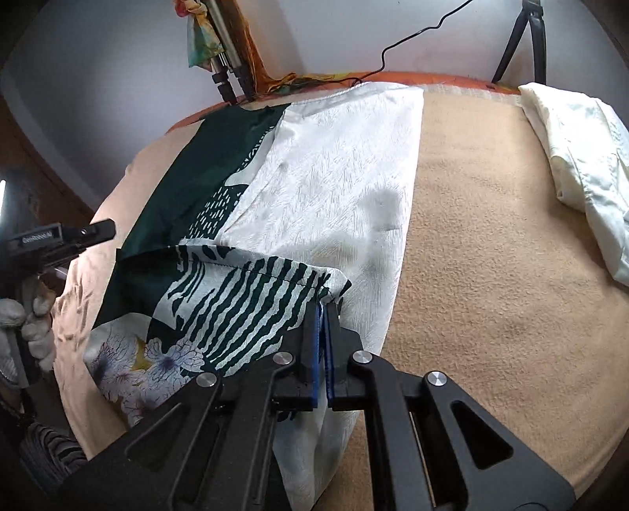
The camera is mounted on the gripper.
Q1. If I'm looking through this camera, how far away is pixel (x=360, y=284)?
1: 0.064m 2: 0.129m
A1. 2

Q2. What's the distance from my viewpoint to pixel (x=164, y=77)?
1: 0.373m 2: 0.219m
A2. 1

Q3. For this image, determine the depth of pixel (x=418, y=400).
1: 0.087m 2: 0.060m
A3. 2

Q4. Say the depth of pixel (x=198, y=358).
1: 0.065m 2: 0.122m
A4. 2

